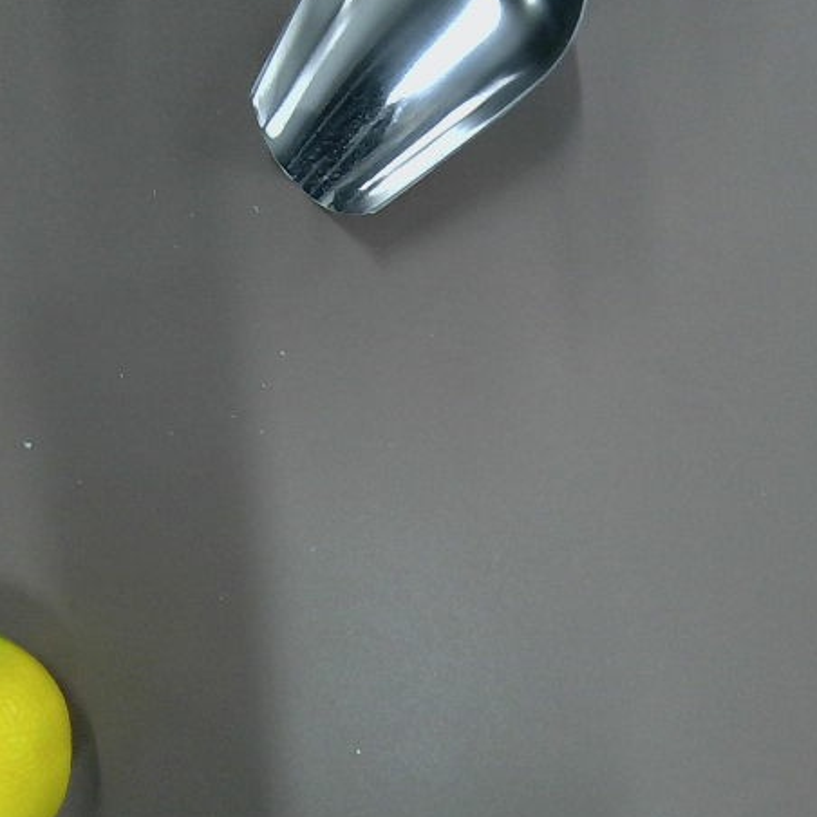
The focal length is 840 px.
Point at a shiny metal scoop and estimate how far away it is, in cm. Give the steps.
Pixel: (402, 56)
Opposite edges: (255, 85), (534, 85)
Apparent size = 534 - 255 = 279 px
Physical size ≈ 11.3 cm
Distance = focal length · physical size / apparent size = 840 · 11.3 / 279 = 34.0 cm
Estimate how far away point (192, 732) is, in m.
0.373
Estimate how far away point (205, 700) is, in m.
0.372
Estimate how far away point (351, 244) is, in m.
0.357
